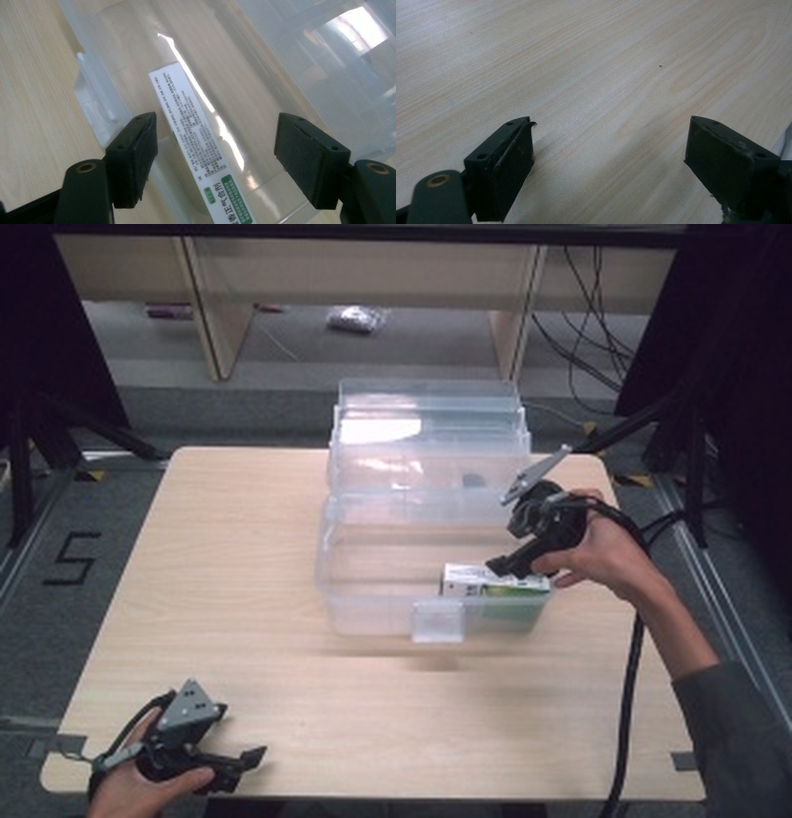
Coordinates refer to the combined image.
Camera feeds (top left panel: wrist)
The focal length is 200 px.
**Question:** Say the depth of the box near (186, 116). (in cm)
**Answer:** 15.2

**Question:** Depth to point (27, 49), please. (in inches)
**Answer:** 10.1

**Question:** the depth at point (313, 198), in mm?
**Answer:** 75

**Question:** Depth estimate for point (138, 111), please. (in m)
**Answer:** 0.250

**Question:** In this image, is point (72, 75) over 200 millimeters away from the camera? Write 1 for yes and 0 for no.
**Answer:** 1

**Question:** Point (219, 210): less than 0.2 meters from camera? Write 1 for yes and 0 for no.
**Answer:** 1

